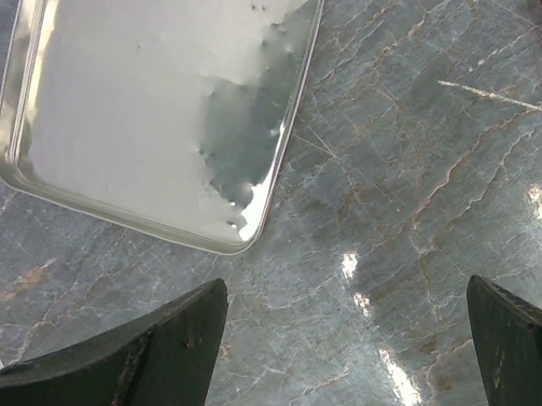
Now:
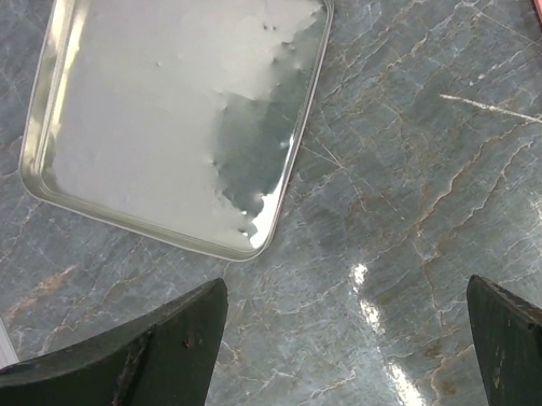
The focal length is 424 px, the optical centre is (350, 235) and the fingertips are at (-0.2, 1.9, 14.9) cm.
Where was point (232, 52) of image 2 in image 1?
[218, 33]
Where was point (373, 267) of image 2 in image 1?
[367, 261]
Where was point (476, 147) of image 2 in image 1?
[475, 136]
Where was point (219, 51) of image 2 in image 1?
[204, 32]
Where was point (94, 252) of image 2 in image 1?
[75, 245]
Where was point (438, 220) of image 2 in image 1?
[434, 212]
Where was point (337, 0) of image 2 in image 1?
out of view
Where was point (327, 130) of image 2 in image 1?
[319, 118]
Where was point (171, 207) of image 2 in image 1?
[156, 198]
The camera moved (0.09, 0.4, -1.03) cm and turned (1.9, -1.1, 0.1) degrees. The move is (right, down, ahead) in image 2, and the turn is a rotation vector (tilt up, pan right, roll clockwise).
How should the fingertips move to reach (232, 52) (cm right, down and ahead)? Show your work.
Same point in image 1: (218, 33)
Lens distortion: small
Without the rotation = (218, 33) rotated by (-1.9, 1.1, -0.1) degrees = (228, 51)
Disparity in x = 228 - 232 = -4 px, too small to triangulate
Depth by eye ≈ 27.5 cm
Right of the camera ≈ -7.8 cm
Down from the camera ≈ -12.0 cm
Offset = (right, down, depth) - fingertips = (-7.8, -12.0, 27.5) - (-0.2, 1.9, 14.9) = (-7.6, -13.9, 12.6) cm
Is that point where the fingertips would close? no
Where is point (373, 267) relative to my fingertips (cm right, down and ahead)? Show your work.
Same point in image 1: (367, 261)
Lens distortion: small
Without the rotation = (367, 261) rotated by (-1.9, 1.1, -0.1) degrees = (375, 275)
Disparity in y = 275 - 267 = 8 px, too small to triangulate
Depth by eye ≈ 27.2 cm
Right of the camera = (x - centre x) * depth / focal length = (373 - 350) * 27.2 / 424 = 1.5 cm
Down from the camera = (y - centre y) * depth / focal length = (267 - 235) * 27.2 / 424 = 2.1 cm
Offset = (right, down, depth) - fingertips = (1.5, 2.1, 27.2) - (-0.2, 1.9, 14.9) = (1.7, 0.2, 12.3) cm
Is that point where the fingertips would close? no
